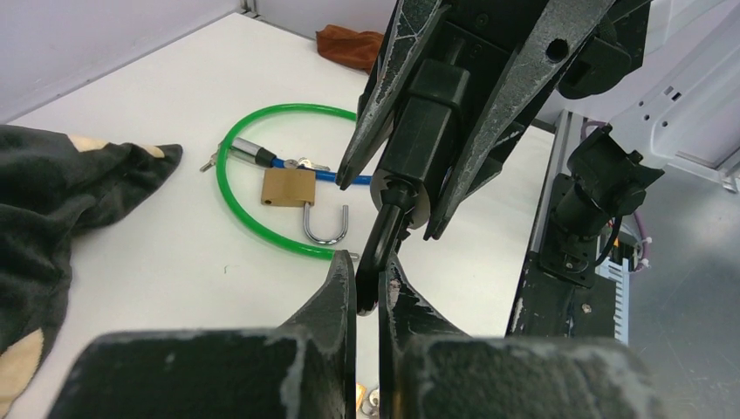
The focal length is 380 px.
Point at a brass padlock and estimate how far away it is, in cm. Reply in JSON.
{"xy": [289, 183], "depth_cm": 48.8}
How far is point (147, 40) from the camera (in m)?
0.677
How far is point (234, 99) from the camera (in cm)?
61.1
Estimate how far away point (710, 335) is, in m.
0.449
